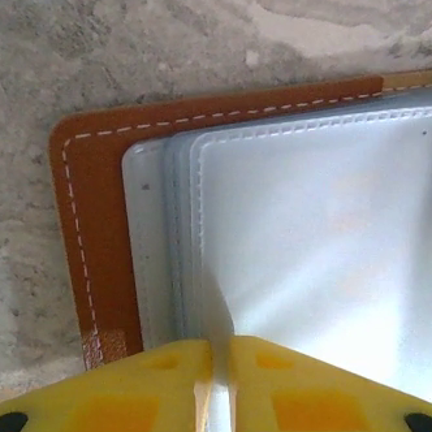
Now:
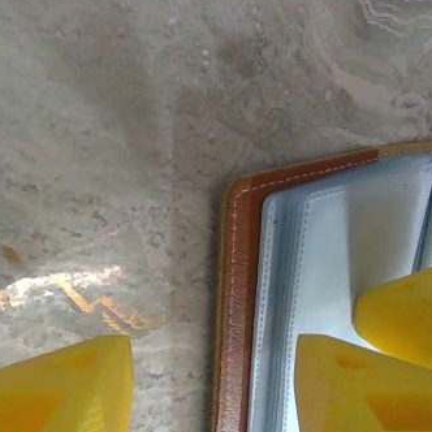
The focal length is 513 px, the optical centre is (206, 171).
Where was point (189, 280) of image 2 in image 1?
[61, 341]
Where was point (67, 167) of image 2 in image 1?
out of view
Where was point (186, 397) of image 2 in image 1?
out of view
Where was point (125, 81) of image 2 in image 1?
out of view
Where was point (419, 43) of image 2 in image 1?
out of view
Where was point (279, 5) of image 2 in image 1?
out of view
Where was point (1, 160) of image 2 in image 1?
out of view
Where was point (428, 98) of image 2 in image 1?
out of view
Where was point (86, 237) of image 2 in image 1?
out of view
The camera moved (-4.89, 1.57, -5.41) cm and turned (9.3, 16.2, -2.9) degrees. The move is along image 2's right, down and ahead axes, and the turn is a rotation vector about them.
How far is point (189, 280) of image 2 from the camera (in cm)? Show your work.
Same point in image 1: (61, 341)
Lens distortion: small
Corrected for the turn = (61, 341) rotated by (-9.3, -16.2, 2.9) degrees = (-148, 460)
Disparity in x = -148 - 189 = -337 px
Pixels from centre = -148 - 206 = -354 px
Depth = (focal length × move right - pixels from centre × move ahead) / disparity = (513 × (-4.89) - (-354) × (-5.41)) / (-337) = (-2508.57 - 1915.14) / (-337) = -4423.71 / (-337) = 13.1 cm
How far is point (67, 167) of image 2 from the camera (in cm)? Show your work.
Same point in image 1: out of view, so can't triangulate
Depth ≈ 10.5 cm
